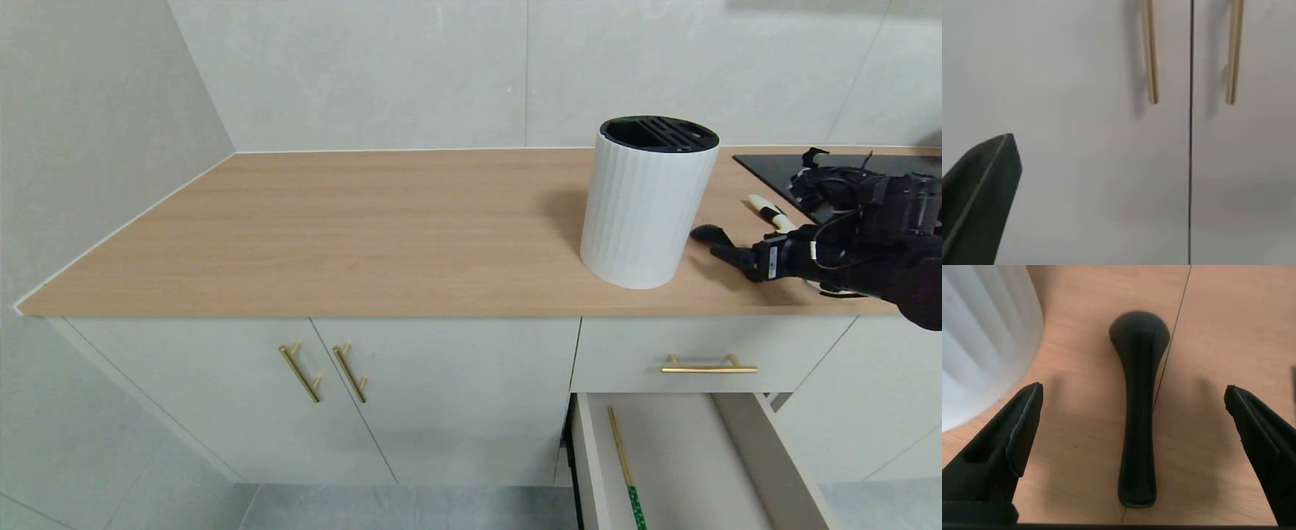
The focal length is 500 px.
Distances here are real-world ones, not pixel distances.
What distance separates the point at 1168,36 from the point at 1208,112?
111 mm

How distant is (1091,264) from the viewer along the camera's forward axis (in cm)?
79.7

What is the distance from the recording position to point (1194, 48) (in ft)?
1.588

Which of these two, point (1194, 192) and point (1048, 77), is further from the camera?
point (1194, 192)

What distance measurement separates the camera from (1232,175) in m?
0.627

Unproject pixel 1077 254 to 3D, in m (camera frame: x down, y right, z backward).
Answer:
(0.190, -0.062, -0.775)

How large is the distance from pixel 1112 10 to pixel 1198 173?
256 mm

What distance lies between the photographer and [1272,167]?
0.611m

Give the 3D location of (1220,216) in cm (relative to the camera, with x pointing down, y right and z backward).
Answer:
(11.9, 14.4, -69.4)

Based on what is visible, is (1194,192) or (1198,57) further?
(1194,192)

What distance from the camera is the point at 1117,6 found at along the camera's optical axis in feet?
1.501

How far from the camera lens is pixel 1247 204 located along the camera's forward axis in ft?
2.197

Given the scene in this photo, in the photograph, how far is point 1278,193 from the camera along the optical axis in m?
0.649

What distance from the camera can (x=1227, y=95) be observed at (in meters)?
0.505

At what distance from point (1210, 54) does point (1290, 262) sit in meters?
0.446

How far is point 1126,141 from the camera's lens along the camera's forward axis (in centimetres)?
58.9

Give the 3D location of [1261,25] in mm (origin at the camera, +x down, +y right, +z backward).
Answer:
(-99, 132, -460)

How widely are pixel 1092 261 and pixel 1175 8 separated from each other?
468 millimetres

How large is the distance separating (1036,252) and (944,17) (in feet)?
1.352

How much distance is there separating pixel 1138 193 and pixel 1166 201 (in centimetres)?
4.0
